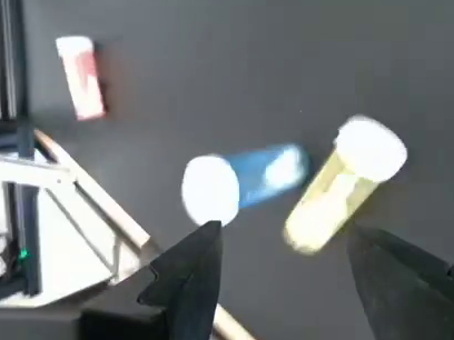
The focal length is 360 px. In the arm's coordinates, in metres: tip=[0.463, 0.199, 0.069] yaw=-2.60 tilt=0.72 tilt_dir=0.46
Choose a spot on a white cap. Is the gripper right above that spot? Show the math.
White cap: at (209, 182)
Spot straight below the gripper: (362, 187)
Offset right in the image ≈ -0.050 m
Offset up in the image ≈ 0.001 m
Image right, in the arm's axes = (cos(yaw), sin(yaw)) = (cos(-2.60), sin(-2.60)) = (-0.857, -0.516)
Image up, in the arm's axes = (-sin(yaw), cos(yaw)) = (0.516, -0.857)
Move = offset right × image right + offset up × image up = -0.050 × (-0.857, -0.516) + 0.001 × (0.516, -0.857) = (0.043, 0.025) m
New position = tip + move = (0.463, 0.199) + (0.043, 0.025) = (0.506, 0.224) m
Distance to move = √(0.043² + 0.025²) = 0.050 m
Lined up (within 0.02 m)? 0.050 ≥ 0.02, so no
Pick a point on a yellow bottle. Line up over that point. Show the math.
Yellow bottle: at (367, 157)
Spot straight below the gripper: (362, 187)
Offset right in the image ≈ 0.000 m
Offset up in the image ≈ 0.013 m
Image right, in the arm's axes = (cos(yaw), sin(yaw)) = (cos(-2.60), sin(-2.60)) = (-0.857, -0.516)
Image up, in the arm's axes = (-sin(yaw), cos(yaw)) = (0.516, -0.857)
Move = offset right × image right + offset up × image up = 0.000 × (-0.857, -0.516) + 0.013 × (0.516, -0.857) = (0.007, -0.011) m
New position = tip + move = (0.463, 0.199) + (0.007, -0.011) = (0.470, 0.188) m
Distance to move = √(0.007² + (-0.011)²) = 0.013 m
Lined up before moving (within 0.02 m)? 0.013 < 0.02, so yes
